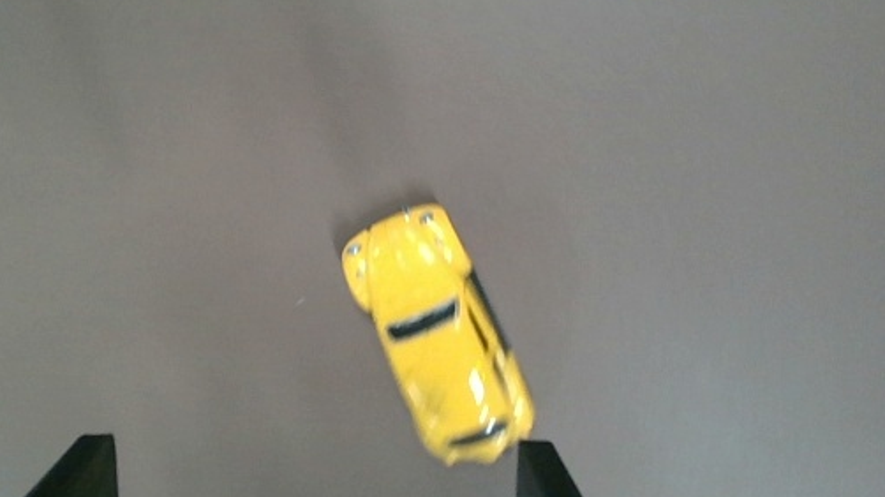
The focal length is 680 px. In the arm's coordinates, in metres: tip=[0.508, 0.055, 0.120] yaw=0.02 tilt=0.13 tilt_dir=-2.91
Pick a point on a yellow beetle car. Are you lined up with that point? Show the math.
Yellow beetle car: at (408, 268)
Spot straight below the gripper: (368, 324)
Offset right in the picture ≈ 0.015 m
Offset up in the picture ≈ 0.023 m
Picture right, in the arm's axes = (cos(yaw), sin(yaw)) = (cos(0.02), sin(0.02)) = (1.000, 0.020)
Picture up, in the arm's axes = (-sin(yaw), cos(yaw)) = (-0.020, 1.000)
Move = offset right · picture right + offset up · picture up = 0.015 · (1.000, 0.020) + 0.023 · (-0.020, 1.000) = (0.015, 0.023) m
Goal = tip + move = (0.508, 0.055) + (0.015, 0.023) = (0.523, 0.078) m
Length of the move = √(0.015² + 0.023²) = 0.027 m
Lined up (within 0.02 m)? 0.027 ≥ 0.02, so no
